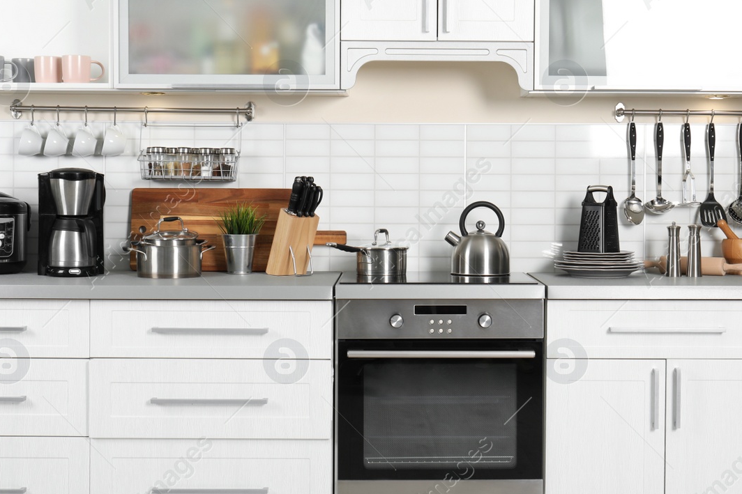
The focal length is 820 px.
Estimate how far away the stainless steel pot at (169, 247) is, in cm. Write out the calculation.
Edge pixels: (123, 247), (216, 247)
Actual size ~ 30.8 cm
Size in the image = 216 - 123 = 93 px
Depth = focal length * actual size / size in the image = 820 * 30.8 / 93 = 271.6 cm
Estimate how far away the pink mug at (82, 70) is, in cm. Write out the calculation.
Edge pixels: (61, 68), (104, 68)
Actual size ~ 14.8 cm
Size in the image = 104 - 61 = 43 px
Depth = focal length * actual size / size in the image = 820 * 14.8 / 43 = 282.2 cm
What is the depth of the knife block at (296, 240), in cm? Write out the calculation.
Edge pixels: (286, 209), (275, 275)
Actual size ~ 23.1 cm
Size in the image = sqrt((286 - 275)**2 + (275 - 209)**2) = 67 px
Depth = focal length * actual size / size in the image = 820 * 23.1 / 67 = 282.7 cm
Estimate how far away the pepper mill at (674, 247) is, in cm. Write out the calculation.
Edge pixels: (673, 224), (673, 276)
Actual size ~ 18.8 cm
Size in the image = 276 - 224 = 52 px
Depth = focal length * actual size / size in the image = 820 * 18.8 / 52 = 296.5 cm
